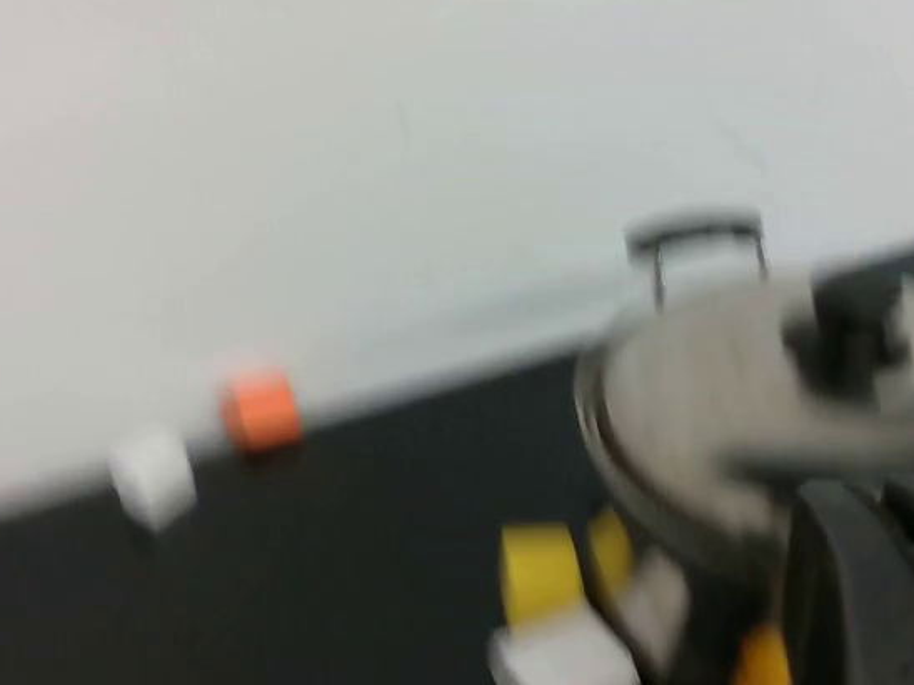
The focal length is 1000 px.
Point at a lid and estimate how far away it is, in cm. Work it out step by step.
Location: (768, 384)
Edges: (728, 573), (842, 279)
Size in the image = sqrt((842 - 728)^2 + (573 - 279)^2) = 315 px
Actual size ≈ 13.5 cm
Depth = focal length * actual size / size in the image = 1000 * 13.5 / 315 = 42.9 cm
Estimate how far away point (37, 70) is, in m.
0.520
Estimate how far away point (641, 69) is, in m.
0.675
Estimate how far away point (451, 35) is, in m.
0.607
